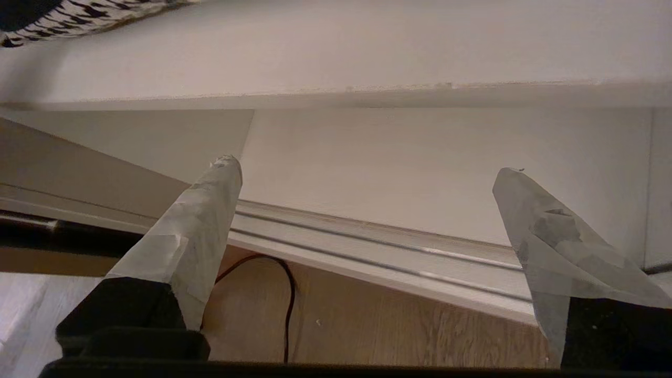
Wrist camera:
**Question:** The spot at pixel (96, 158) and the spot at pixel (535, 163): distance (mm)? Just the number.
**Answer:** 715

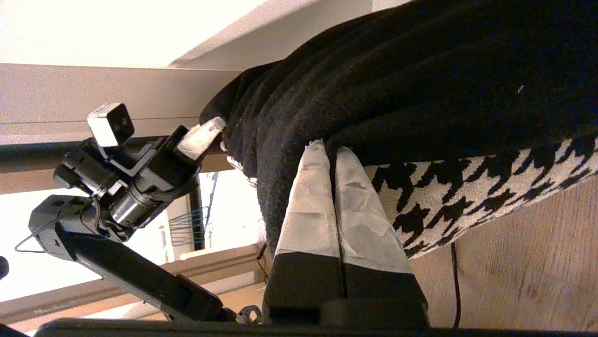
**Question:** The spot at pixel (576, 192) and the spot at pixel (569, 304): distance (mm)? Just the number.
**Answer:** 177

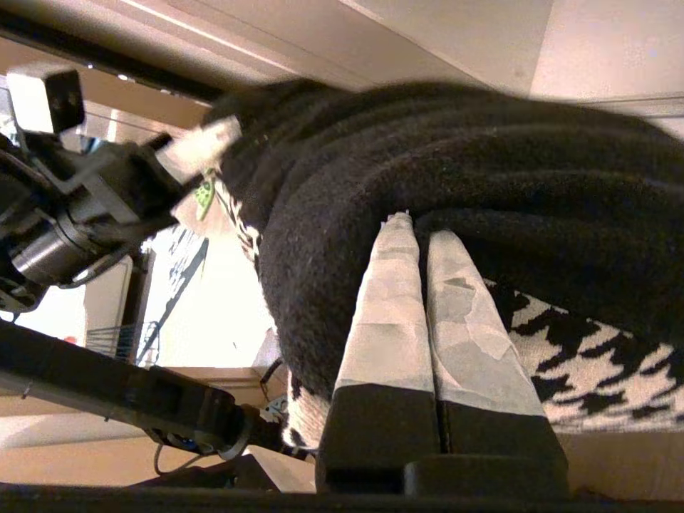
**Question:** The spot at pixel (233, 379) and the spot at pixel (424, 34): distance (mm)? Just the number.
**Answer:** 1287

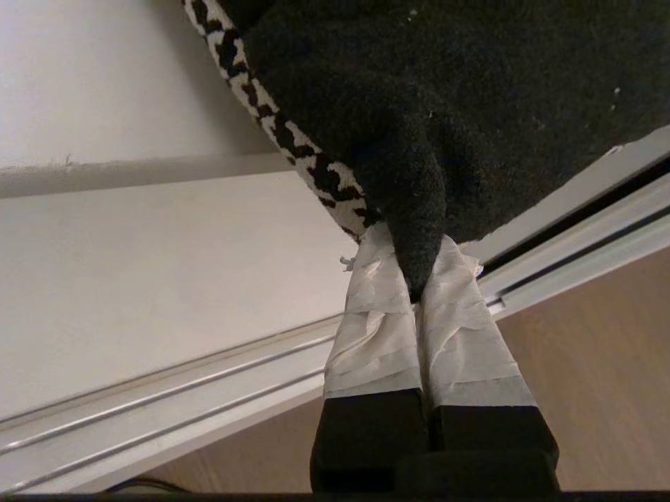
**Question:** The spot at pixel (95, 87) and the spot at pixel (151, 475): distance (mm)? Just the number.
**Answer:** 546

